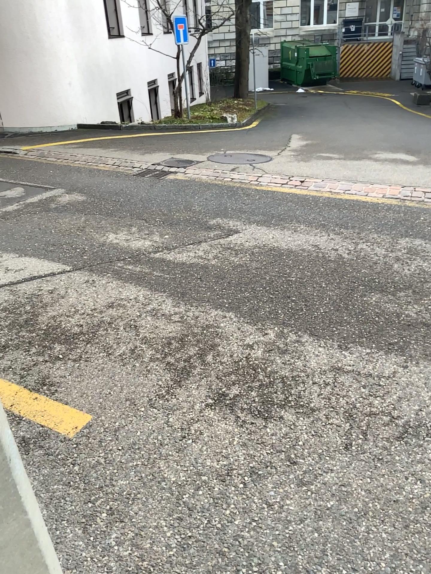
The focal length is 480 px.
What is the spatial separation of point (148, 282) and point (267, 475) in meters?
1.89

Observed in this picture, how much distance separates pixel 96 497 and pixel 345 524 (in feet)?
3.09

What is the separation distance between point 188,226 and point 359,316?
2042 mm

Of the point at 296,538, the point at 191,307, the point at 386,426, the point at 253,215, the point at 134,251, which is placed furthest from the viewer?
the point at 253,215

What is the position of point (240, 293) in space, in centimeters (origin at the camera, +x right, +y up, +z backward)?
(18, -9, -333)

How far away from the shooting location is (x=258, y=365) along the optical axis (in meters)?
2.60

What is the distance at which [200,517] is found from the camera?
177 cm

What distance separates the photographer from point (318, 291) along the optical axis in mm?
3342

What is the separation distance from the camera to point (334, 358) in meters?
2.64

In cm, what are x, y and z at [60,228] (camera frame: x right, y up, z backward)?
(-146, 49, -453)

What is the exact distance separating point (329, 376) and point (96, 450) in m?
1.22

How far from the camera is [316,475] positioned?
6.35 ft

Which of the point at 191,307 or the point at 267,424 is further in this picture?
the point at 191,307

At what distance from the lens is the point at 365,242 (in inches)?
162

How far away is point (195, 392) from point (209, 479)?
545mm

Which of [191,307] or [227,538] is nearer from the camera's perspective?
[227,538]

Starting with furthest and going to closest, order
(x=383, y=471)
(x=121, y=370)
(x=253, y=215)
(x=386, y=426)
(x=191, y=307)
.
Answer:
(x=253, y=215) > (x=191, y=307) > (x=121, y=370) > (x=386, y=426) > (x=383, y=471)

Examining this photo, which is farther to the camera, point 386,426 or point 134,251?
point 134,251

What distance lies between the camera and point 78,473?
1.96 metres

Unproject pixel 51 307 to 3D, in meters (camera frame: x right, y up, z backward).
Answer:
(-1.09, -0.18, -3.21)

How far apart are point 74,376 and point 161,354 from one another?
19.2 inches

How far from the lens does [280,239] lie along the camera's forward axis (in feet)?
13.8

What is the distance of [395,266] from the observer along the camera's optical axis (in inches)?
145
